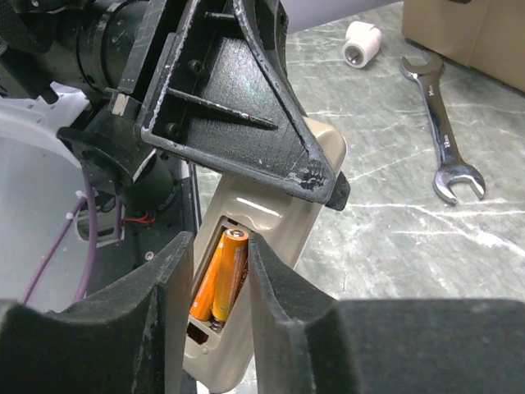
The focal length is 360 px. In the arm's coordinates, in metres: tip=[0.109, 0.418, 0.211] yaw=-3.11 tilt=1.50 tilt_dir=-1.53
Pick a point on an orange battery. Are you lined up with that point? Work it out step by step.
Orange battery: at (233, 260)
Where the gripper would land, going straight down: (223, 246)
Error right in the image: about 0.003 m
Error up in the image: about -0.005 m
Image right, in the arm's axes = (cos(yaw), sin(yaw)) = (cos(-3.11), sin(-3.11)) = (-1.000, -0.032)
Image up, in the arm's axes = (-sin(yaw), cos(yaw)) = (0.032, -1.000)
Move = error right * image right + error up * image up = 0.003 * (-1.000, -0.032) + (-0.005) * (0.032, -1.000) = (-0.003, 0.005) m
New position = tip + move = (0.109, 0.418) + (-0.003, 0.005) = (0.106, 0.423) m
Distance to move = sqrt((-0.003)^2 + 0.005^2) = 0.006 m
Lined up (within 0.02 m)? 0.006 < 0.02, so yes
